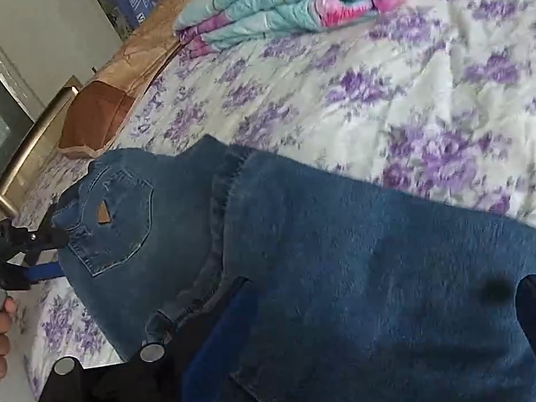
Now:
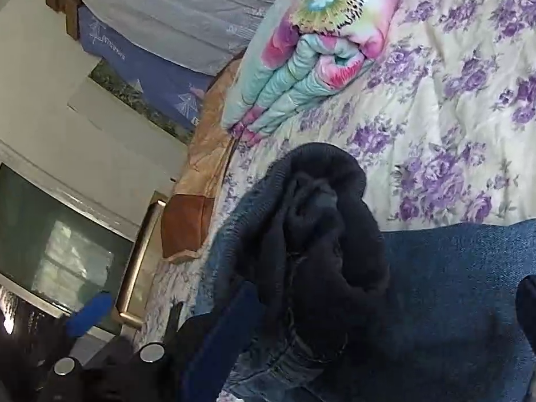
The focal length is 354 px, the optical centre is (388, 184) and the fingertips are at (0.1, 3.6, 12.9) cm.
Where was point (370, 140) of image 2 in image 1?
[361, 89]
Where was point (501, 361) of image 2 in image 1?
[514, 387]
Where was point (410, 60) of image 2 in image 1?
[426, 29]
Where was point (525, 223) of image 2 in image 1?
out of view
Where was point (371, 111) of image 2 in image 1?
[369, 61]
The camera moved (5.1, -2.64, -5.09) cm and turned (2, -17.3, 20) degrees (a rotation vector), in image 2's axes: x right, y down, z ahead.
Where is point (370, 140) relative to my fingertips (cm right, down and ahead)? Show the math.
In image 1: (361, 89)
Lens distortion: small
With the camera's turn undone = (361, 89) rotated by (-2, 17.3, -20) degrees = (438, 98)
Disparity in x = 438 - 370 = 68 px
Pixels from centre = 438 - 388 = 50 px
Depth = (focal length * move right - pixels from centre * move ahead) / disparity = (354 * 5.1 - 50 * (-5.09)) / 68 = (1805.4 - (-254.5)) / 68 = 2059.9 / 68 = 30.3 cm
Right of the camera = (x - centre x) * depth / focal length = (370 - 388) * 30.3 / 354 = -1.5 cm
Down from the camera = (y - centre y) * depth / focal length = (140 - 184) * 30.3 / 354 = -3.8 cm
From the fingertips = (right, down, depth) - fingertips = (-1.5, -3.8, 30.3) - (0.1, 3.6, 12.9) = (-1.6, -7.4, 17.4) cm
If I closed now, would that point be between the fingertips? no
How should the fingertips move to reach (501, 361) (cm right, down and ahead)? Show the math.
In image 1: (514, 387)
Lens distortion: too large to triangulate
Depth by eye ~ 13.2 cm
Right of the camera ~ 4.8 cm
Down from the camera ~ 7.5 cm
From the fingertips = (right, down, depth) - fingertips = (4.8, 7.5, 13.2) - (0.1, 3.6, 12.9) = (4.7, 3.9, 0.3) cm
If I closed now, would that point be between the fingertips? no
